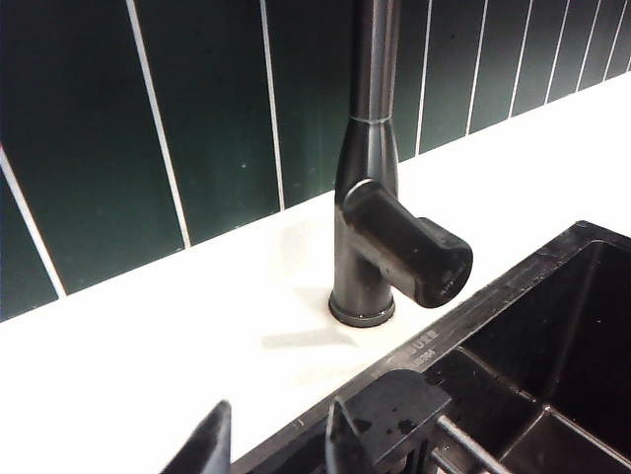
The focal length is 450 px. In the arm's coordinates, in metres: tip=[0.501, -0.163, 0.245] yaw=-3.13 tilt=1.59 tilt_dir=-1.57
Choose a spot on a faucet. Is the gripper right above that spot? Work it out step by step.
Faucet: at (370, 197)
Where the gripper would land: below the image
Offset right in the image ≈ 0.032 m
Offset up in the image ≈ 0.171 m
Image right, in the arm's axes = (cos(yaw), sin(yaw)) = (cos(-3.13), sin(-3.13)) = (-1.000, -0.012)
Image up, in the arm's axes = (-sin(yaw), cos(yaw)) = (0.012, -1.000)
Move = offset right × image right + offset up × image up = 0.032 × (-1.000, -0.012) + 0.171 × (0.012, -1.000) = (-0.030, -0.171) m
Goal = tip + move = (0.501, -0.163) + (-0.030, -0.171) = (0.471, -0.334) m
Length of the move = √((-0.030)² + (-0.171)²) = 0.174 m
Lined up (within 0.02 m)? 0.174 ≥ 0.02, so no
